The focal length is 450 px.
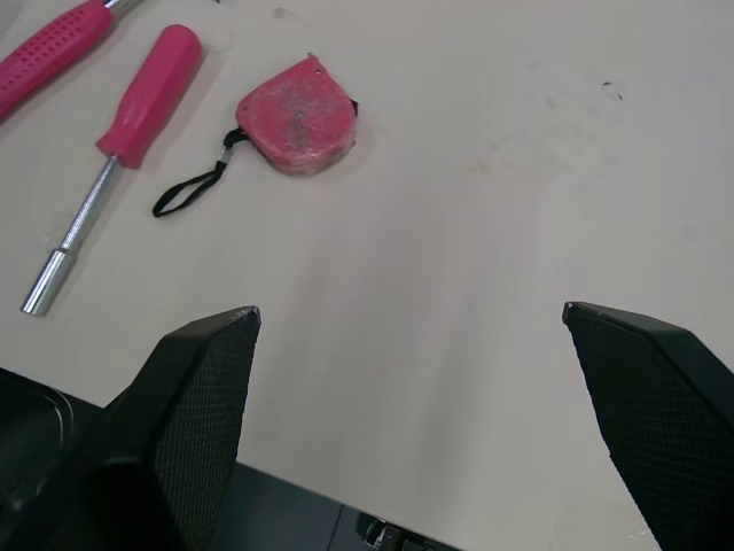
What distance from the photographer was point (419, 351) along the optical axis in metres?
0.233

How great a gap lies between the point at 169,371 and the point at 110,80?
0.270m

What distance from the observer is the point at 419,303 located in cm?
24.0

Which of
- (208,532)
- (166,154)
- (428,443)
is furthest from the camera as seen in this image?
(166,154)

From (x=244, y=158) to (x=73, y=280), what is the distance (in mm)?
111

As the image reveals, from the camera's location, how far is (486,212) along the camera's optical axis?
0.259 meters

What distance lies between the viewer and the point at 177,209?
0.806 ft

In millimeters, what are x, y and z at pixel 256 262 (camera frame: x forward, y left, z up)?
(241, 61, 8)

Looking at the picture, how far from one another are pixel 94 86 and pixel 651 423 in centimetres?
31.6

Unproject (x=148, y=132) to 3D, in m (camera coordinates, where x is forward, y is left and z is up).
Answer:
(0.249, 0.124, 0.080)

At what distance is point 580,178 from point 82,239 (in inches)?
11.23

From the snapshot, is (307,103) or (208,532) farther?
(307,103)

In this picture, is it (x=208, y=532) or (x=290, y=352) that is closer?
(x=208, y=532)

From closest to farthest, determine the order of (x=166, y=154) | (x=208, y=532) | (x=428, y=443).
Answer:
(x=208, y=532), (x=428, y=443), (x=166, y=154)

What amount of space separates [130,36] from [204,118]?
0.077 m

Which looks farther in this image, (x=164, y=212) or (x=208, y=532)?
(x=164, y=212)

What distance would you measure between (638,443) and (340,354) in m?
0.167

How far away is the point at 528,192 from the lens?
0.871 ft

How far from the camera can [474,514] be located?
21.2 cm

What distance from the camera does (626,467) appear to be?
79mm

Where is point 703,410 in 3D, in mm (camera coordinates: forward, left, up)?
(61, -46, -18)

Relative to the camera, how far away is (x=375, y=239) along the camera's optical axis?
0.250 meters

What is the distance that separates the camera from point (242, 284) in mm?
237
